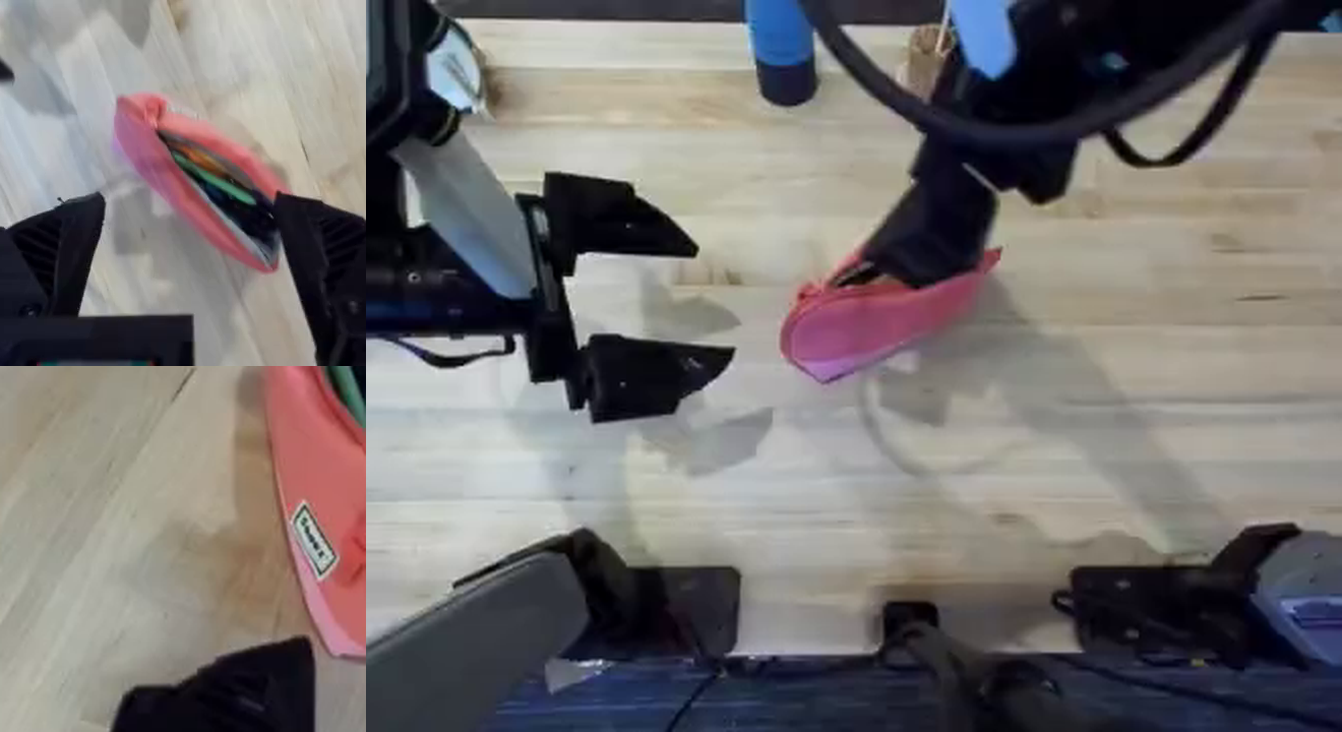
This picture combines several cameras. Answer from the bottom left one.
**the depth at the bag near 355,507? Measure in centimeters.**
I'd say 29.8 centimeters.

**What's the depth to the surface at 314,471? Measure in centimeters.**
Estimated at 32.2 centimeters.

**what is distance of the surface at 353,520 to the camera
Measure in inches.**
Around 11.8 inches.

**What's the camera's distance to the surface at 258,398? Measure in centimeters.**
It's roughly 42.8 centimeters from the lens.

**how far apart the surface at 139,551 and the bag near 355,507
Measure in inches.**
It's about 5.2 inches.

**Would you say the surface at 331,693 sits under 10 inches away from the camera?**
No

